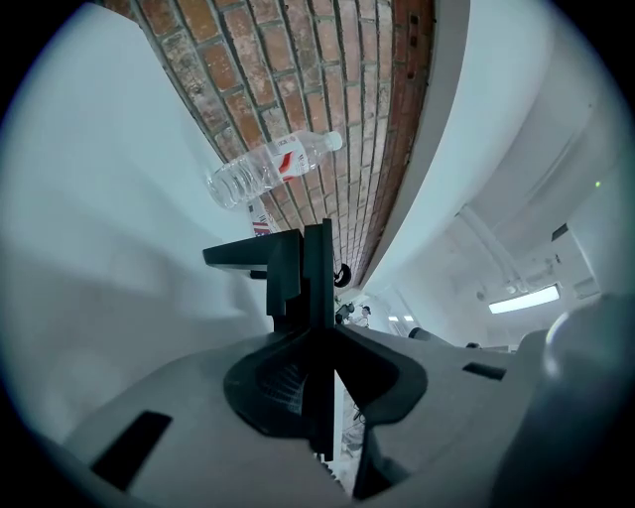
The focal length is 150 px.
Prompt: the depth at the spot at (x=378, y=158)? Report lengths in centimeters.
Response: 53.1 cm

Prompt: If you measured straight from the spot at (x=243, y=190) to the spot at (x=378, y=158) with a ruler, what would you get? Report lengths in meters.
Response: 0.565 m

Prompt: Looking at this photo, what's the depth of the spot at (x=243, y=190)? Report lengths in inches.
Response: 8.2 in

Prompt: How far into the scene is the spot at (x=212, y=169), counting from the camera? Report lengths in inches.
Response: 9.4 in

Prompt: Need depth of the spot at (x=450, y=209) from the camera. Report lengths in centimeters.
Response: 127.1 cm

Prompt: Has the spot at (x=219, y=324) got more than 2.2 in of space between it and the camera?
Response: Yes

